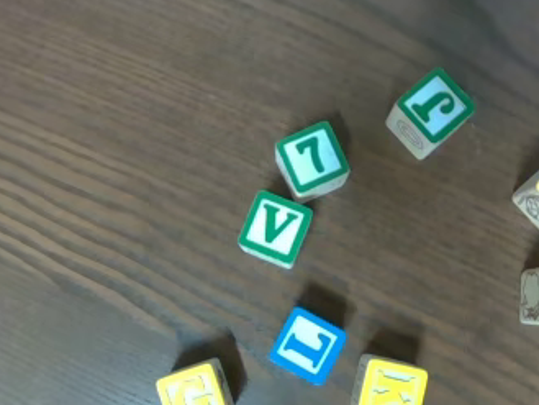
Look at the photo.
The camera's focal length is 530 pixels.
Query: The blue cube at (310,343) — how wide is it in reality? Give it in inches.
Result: 1.2 in
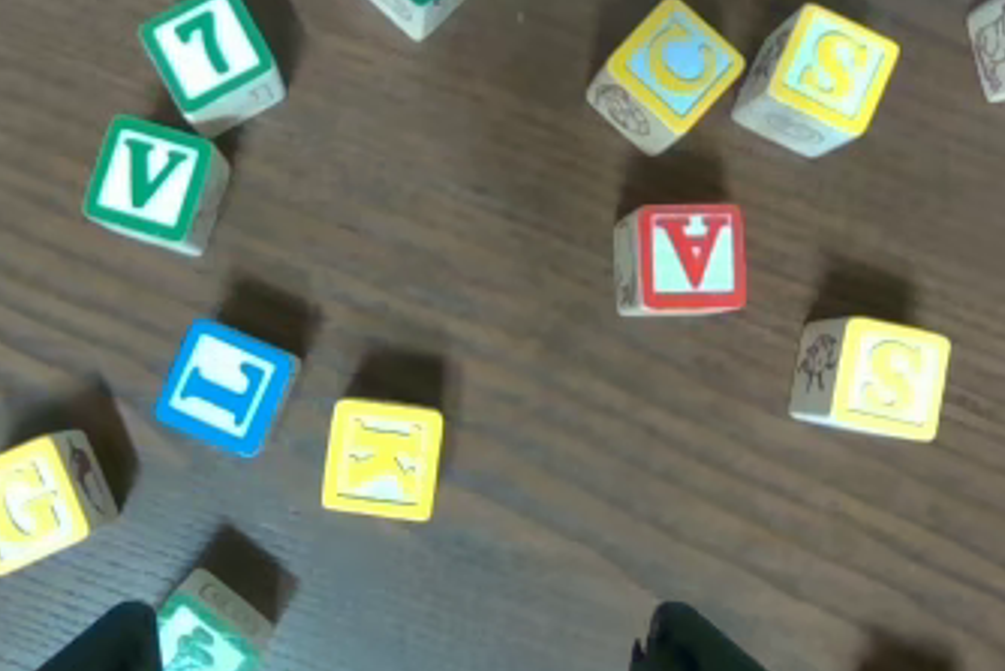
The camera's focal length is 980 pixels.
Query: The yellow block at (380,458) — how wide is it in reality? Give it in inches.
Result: 1.2 in
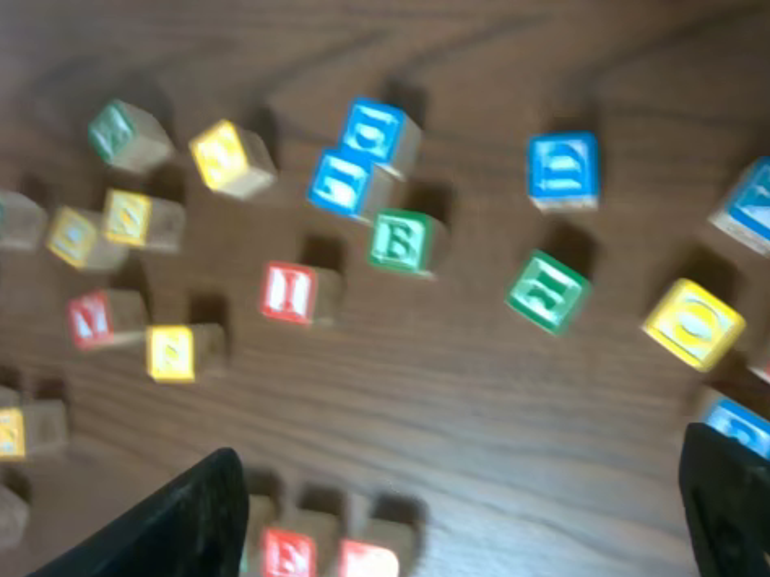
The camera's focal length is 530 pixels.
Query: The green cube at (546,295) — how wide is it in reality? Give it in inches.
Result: 1.2 in
